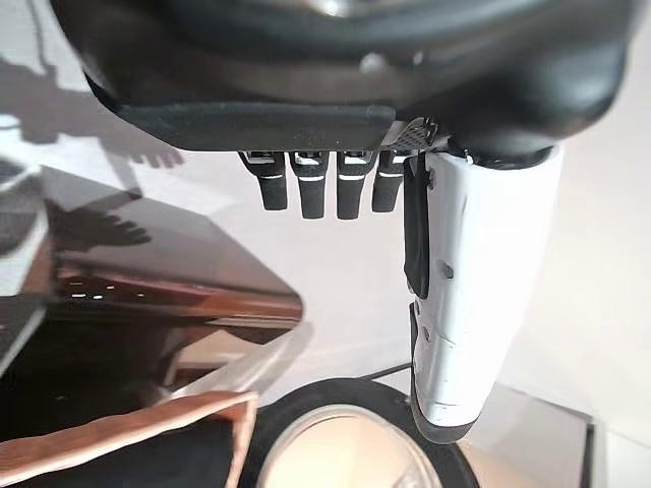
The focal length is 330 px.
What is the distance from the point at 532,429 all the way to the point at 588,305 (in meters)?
0.526

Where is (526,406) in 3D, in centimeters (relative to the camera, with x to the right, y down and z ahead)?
(80.9, 69.9, 138.6)

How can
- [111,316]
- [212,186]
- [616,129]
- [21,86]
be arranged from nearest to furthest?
1. [111,316]
2. [21,86]
3. [212,186]
4. [616,129]

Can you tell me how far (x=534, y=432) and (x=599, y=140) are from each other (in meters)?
1.092

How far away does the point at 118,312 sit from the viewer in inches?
10.29

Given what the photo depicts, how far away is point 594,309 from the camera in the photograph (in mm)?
1233

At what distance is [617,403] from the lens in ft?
4.155

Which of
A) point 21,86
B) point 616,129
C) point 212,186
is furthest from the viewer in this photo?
point 616,129

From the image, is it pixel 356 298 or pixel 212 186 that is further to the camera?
pixel 356 298

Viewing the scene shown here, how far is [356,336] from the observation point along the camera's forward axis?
3.717 feet

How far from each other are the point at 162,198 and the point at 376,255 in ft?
2.276

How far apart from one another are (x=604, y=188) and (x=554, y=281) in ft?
1.248

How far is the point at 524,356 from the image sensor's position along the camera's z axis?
144.3 centimetres

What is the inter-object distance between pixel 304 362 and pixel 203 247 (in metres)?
0.645

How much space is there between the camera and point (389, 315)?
125.7 cm

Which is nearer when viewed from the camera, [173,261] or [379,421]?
[173,261]

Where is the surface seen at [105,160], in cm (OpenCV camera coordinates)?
(-36.6, -12.8, 53.1)

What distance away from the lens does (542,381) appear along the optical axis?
1431 millimetres

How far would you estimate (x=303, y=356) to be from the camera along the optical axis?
96.6 centimetres

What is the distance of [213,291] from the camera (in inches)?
12.89

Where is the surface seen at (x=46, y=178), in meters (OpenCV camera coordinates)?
(-0.387, -0.083, 0.445)

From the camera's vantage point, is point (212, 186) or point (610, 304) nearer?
point (212, 186)

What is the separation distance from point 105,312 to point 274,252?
555 mm
